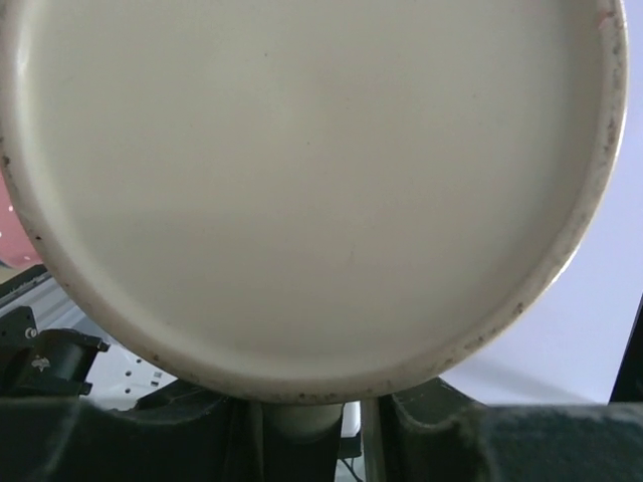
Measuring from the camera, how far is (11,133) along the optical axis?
0.07 metres

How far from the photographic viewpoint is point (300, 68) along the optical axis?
71 millimetres

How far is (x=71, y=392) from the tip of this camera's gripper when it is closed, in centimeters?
42.2

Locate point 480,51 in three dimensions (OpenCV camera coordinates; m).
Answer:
(0.025, -0.030, 0.067)

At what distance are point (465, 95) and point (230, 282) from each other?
49 mm

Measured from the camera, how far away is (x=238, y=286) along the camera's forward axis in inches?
2.87

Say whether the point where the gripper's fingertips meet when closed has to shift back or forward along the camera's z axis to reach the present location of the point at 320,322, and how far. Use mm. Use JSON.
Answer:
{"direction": "back", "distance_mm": 76}

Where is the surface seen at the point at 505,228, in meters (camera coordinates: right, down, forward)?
(0.030, -0.002, 0.068)

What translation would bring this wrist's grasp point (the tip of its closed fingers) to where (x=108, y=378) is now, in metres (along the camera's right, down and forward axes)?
(-0.230, 0.123, 0.327)

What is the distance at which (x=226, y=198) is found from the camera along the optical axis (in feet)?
0.23

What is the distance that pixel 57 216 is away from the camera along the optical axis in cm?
7.3

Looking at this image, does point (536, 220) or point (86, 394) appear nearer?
point (536, 220)

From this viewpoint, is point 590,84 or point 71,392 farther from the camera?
point 71,392

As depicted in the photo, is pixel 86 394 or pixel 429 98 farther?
pixel 86 394

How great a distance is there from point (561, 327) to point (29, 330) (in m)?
0.82

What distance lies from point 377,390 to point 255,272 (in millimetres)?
28

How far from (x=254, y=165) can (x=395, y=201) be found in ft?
0.08

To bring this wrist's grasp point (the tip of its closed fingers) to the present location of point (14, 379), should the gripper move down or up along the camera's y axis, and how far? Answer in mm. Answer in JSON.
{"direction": "down", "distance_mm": 122}

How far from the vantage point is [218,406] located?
0.07 metres

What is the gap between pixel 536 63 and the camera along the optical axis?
66mm

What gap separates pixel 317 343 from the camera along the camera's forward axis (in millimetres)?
72

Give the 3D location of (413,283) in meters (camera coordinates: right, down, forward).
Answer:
(0.015, 0.007, 0.070)

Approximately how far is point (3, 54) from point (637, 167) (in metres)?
0.78

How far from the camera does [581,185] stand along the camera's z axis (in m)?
0.07

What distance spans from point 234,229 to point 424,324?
0.114ft
